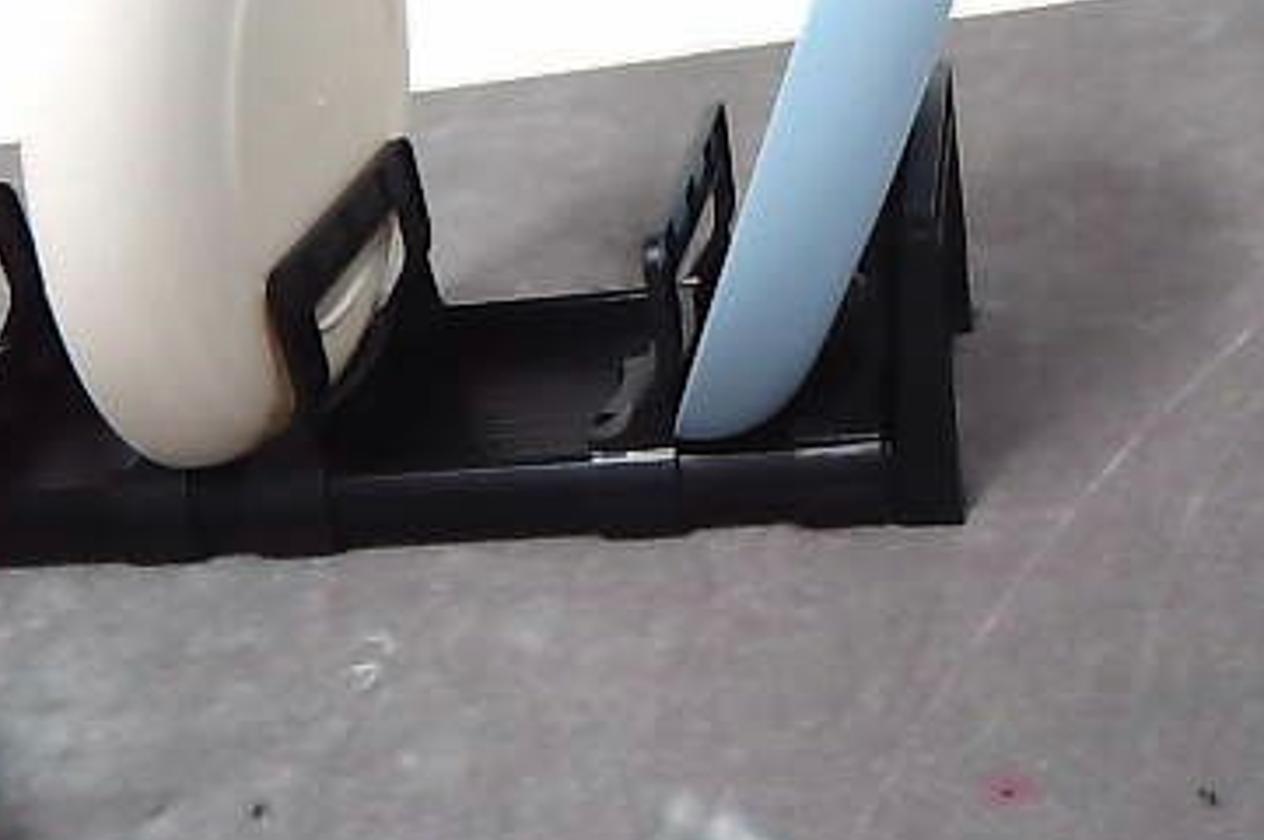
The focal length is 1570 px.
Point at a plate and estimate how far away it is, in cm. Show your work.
Position in the image: (866, 54)
Endpoints: (794, 57), (920, 99)
Apparent size = sqrt((920 - 794)**2 + (99 - 57)**2) = 133 px
Physical size ~ 2.8 cm
Depth = focal length * physical size / apparent size = 1570 * 2.8 / 133 = 33.1 cm
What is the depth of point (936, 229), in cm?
37.0
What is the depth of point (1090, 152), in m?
0.57
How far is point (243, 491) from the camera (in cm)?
42.3
